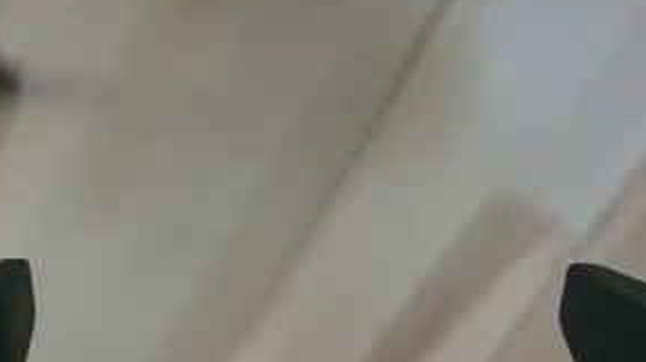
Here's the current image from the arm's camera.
### Depth of the spot at pixel (147,318) from the viewer?
A: 34.4 cm
B: 19.5 cm
C: 60.6 cm
A

### distance from camera to the spot at pixel (338,165)?
A: 58.7 cm
B: 32.4 cm
B

### Estimate depth: the spot at pixel (214,61).
A: 31.7 cm
B: 21.2 cm
A

### From where this photo was taken, how far away is the spot at pixel (133,201)?
A: 33.2 cm
B: 54.2 cm
A

